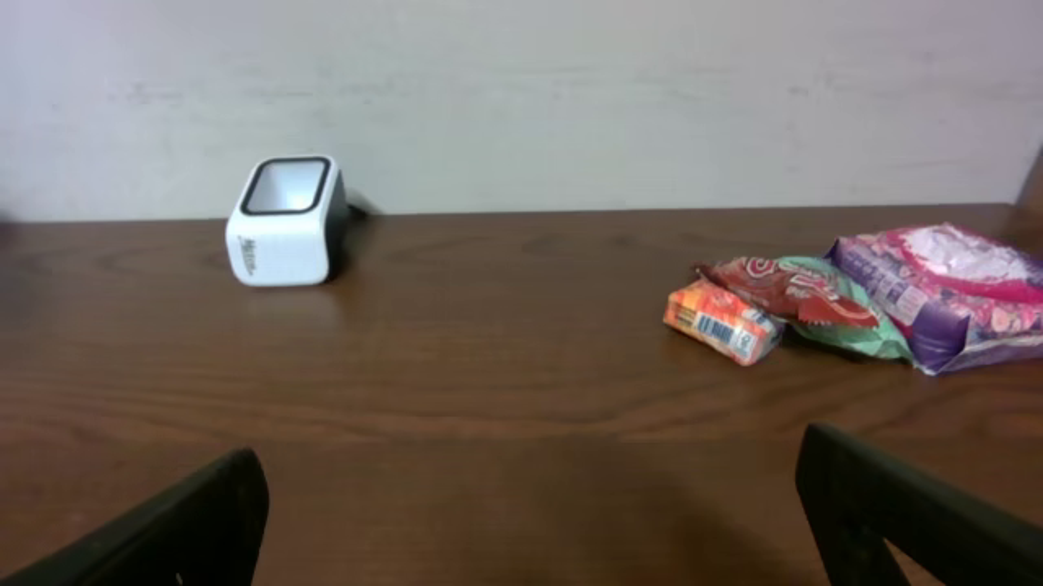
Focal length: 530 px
camera depth of the small orange packet = 14.8 inches
the small orange packet tip-to-tip length = 3.0 inches
